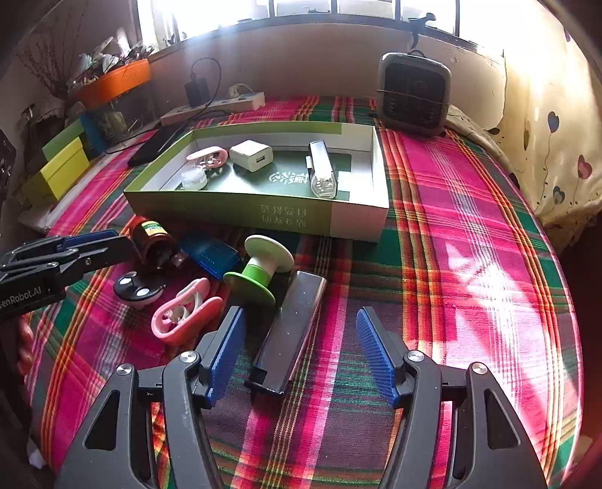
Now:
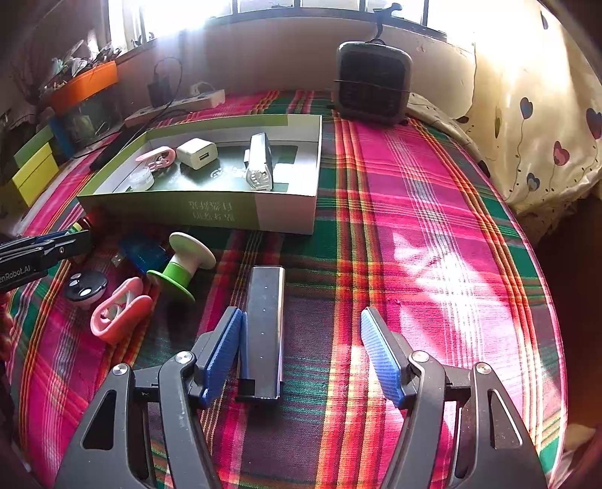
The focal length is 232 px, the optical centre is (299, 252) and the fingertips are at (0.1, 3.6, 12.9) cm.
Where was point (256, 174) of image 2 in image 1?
[321, 181]
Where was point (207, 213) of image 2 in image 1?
[278, 217]
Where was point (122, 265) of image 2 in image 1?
[184, 265]
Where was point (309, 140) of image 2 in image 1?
[362, 149]
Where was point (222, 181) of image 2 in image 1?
[283, 186]
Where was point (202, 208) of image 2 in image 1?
[274, 212]
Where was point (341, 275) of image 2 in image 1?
[406, 281]
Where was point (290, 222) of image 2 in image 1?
[360, 230]
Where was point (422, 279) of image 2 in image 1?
[471, 286]
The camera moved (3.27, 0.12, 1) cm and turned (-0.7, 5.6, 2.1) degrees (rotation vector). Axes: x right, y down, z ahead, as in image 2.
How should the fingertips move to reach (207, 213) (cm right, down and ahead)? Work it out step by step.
In image 1: (278, 217)
Lens distortion: too large to triangulate
Depth ≈ 15.2 cm
Right of the camera ≈ -6.5 cm
Down from the camera ≈ -2.8 cm
From the fingertips = (right, down, depth) - fingertips = (-6.5, -2.8, 15.2) - (0.1, 3.6, 12.9) = (-6.6, -6.4, 2.3) cm
Would closing now pinch that exact spot? no
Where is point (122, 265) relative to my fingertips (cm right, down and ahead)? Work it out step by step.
In image 1: (184, 265)
Lens distortion: too large to triangulate
Depth ≈ 13.5 cm
Right of the camera ≈ -13.1 cm
Down from the camera ≈ 1.0 cm
From the fingertips = (right, down, depth) - fingertips = (-13.1, 1.0, 13.5) - (0.1, 3.6, 12.9) = (-13.2, -2.6, 0.6) cm
Would closing now pinch that exact spot? no
